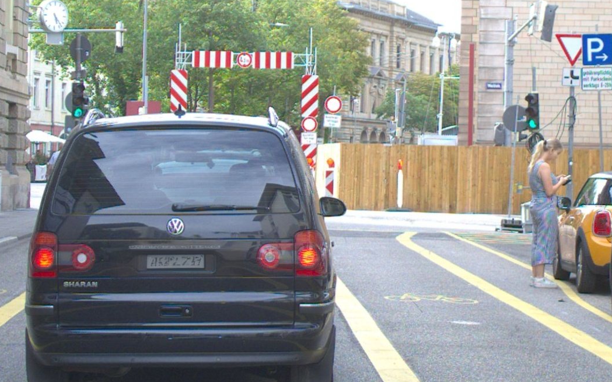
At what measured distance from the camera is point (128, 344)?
1053 centimetres

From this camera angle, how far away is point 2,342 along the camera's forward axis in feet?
52.2

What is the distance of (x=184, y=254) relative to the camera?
10567 mm

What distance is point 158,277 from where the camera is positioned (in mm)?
10591

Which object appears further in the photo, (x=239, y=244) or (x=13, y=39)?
(x=13, y=39)

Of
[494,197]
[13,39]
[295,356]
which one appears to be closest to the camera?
[295,356]

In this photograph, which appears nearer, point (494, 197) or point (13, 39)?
point (13, 39)

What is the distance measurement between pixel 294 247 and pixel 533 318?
349 inches

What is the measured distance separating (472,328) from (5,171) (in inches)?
1148

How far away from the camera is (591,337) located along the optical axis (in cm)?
1737

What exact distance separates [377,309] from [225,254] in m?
8.60

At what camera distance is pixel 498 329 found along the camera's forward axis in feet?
58.1

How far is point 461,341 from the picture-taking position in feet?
53.8

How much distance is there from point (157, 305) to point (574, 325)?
28.3 feet

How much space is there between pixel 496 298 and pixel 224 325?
451 inches

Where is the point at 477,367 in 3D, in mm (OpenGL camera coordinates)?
(1240, -1269, -14528)

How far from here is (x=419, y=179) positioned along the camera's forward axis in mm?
59233

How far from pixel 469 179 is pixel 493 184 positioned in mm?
706

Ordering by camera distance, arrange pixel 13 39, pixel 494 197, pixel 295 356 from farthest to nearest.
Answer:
pixel 494 197
pixel 13 39
pixel 295 356

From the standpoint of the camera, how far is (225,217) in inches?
417

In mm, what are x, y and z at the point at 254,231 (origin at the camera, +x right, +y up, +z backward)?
(-276, -216, -10610)

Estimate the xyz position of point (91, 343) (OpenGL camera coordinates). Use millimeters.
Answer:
(-1138, -803, -10568)
